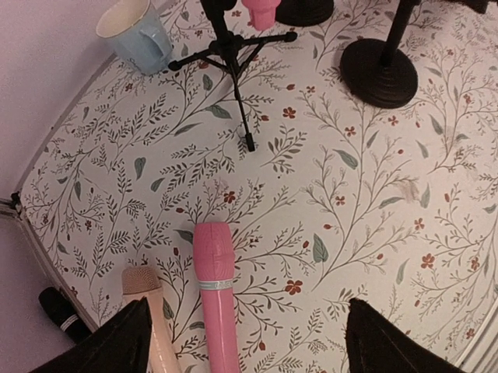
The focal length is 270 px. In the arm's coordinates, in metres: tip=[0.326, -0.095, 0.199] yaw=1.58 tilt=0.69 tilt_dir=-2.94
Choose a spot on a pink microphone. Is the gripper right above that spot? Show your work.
Pink microphone: pixel (213, 249)
Going straight down, the gripper lands at: (274, 270)
Gap right in the image ~ -0.059 m
Gap up in the image ~ 0.025 m
Image right, in the arm's axes = (cos(yaw), sin(yaw)) = (cos(1.58), sin(1.58)) = (-0.009, 1.000)
Image up, in the arm's axes = (-sin(yaw), cos(yaw)) = (-1.000, -0.009)
Move = gap right * image right + gap up * image up = -0.059 * (-0.009, 1.000) + 0.025 * (-1.000, -0.009) = (-0.024, -0.059) m
Target = tip + move = (0.326, -0.095) + (-0.024, -0.059) = (0.302, -0.154) m
Distance to move = sqrt((-0.024)**2 + (-0.059)**2) = 0.064 m
Lined up (within 0.02 m)? 0.064 >= 0.02, so no
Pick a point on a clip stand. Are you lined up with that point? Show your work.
Clip stand: pixel (379, 74)
Going straight down, the gripper lands at: (274, 270)
Gap right in the image ~ 0.144 m
Gap up in the image ~ 0.233 m
Image right, in the arm's axes = (cos(yaw), sin(yaw)) = (cos(1.58), sin(1.58)) = (-0.009, 1.000)
Image up, in the arm's axes = (-sin(yaw), cos(yaw)) = (-1.000, -0.009)
Move = gap right * image right + gap up * image up = 0.144 * (-0.009, 1.000) + 0.233 * (-1.000, -0.009) = (-0.234, 0.142) m
Target = tip + move = (0.326, -0.095) + (-0.234, 0.142) = (0.092, 0.047) m
Distance to move = sqrt((-0.234)**2 + 0.142**2) = 0.274 m
Lined up (within 0.02 m)? 0.274 >= 0.02, so no
